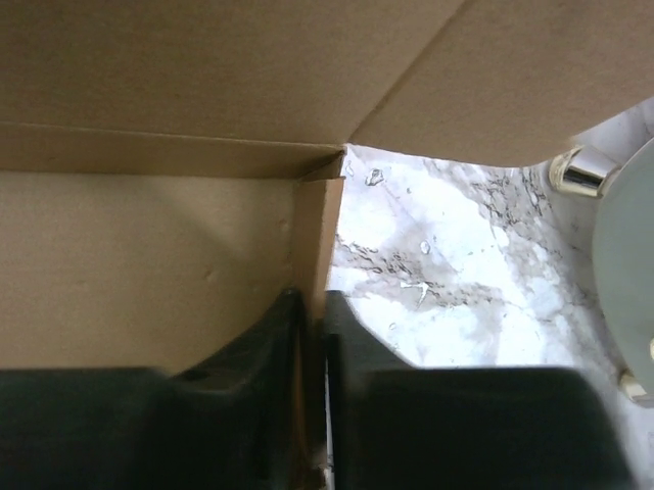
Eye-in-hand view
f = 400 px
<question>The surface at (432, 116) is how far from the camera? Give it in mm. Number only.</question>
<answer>98</answer>
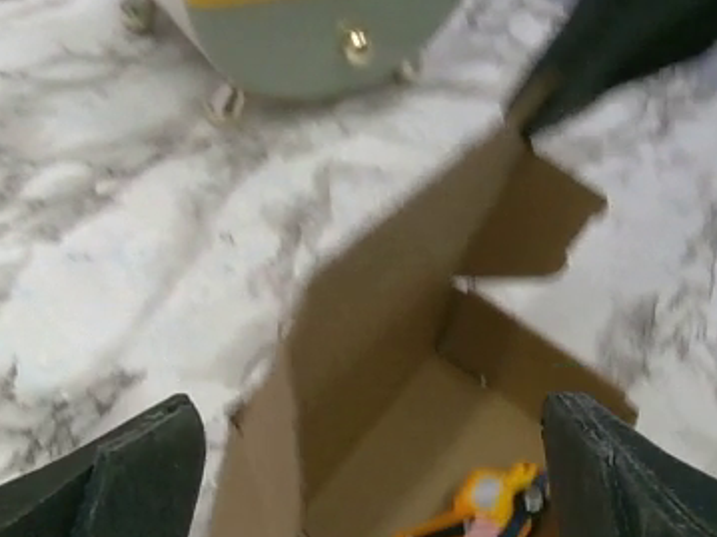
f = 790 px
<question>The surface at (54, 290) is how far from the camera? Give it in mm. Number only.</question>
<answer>405</answer>
